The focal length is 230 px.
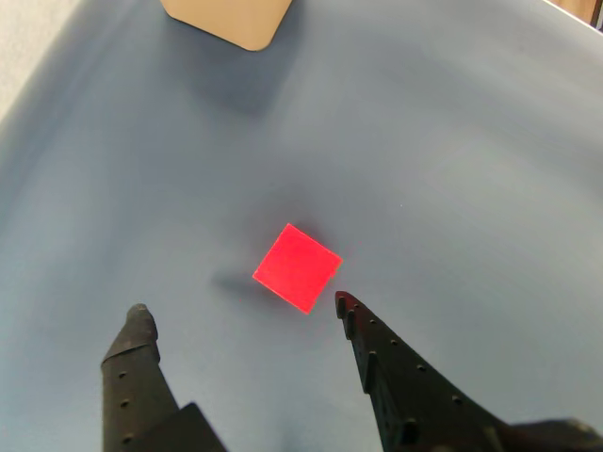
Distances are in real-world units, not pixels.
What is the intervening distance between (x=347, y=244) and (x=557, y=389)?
0.17 metres

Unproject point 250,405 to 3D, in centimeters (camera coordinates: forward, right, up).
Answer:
(14.1, -2.7, -10.9)

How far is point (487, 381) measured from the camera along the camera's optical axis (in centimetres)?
15.1

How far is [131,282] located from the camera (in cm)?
14.6

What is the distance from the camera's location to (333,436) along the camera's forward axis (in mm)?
140

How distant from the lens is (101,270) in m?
0.15

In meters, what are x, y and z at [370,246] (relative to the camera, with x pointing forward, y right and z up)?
(0.159, 0.052, -0.014)

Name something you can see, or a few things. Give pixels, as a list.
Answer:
- box [231, 20]
- red cube [297, 268]

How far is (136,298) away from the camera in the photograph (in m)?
0.14

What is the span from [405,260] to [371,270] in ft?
0.08

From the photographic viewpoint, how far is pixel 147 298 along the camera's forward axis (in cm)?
14.6

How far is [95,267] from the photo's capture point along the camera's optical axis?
0.480 ft

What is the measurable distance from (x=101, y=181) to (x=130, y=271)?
0.06 meters

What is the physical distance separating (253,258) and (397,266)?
9.7cm

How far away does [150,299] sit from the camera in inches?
5.73
